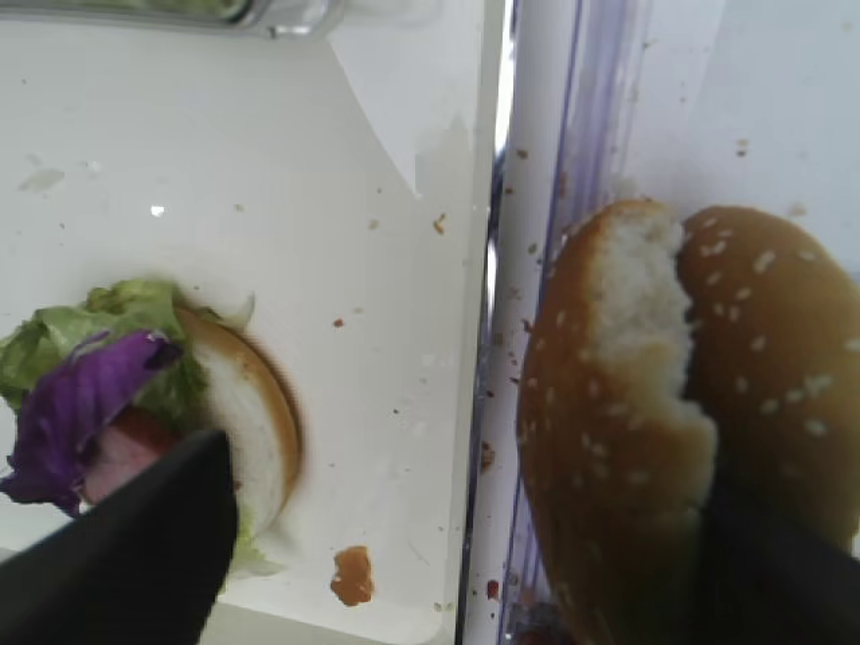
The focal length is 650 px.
[request] Looking at this frame, how far are the fingertips from the purple cabbage strip? A rough figure will do.
[reply] 0.11 metres
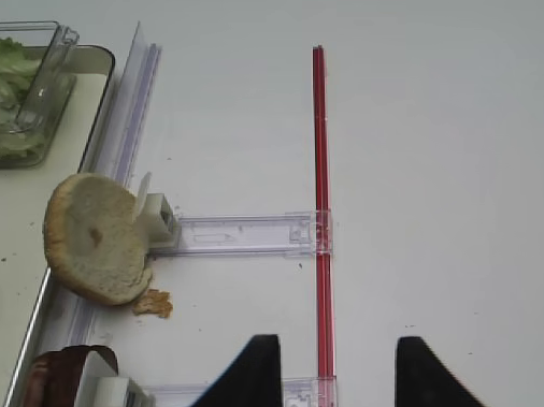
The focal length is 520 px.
[request] Looking at this frame, how far are the fingertips from the tray @ 22,288? A rough figure will do.
[reply] 0.34 metres
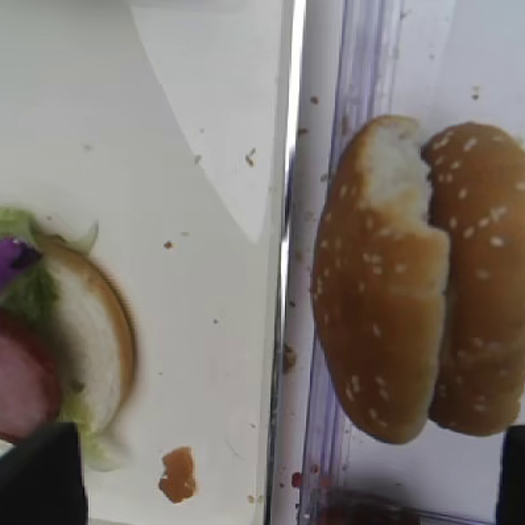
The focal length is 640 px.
[request] Looking at this frame, how far are the fingertips from the tray @ 29,104? A rough figure will do.
[reply] 0.18 metres
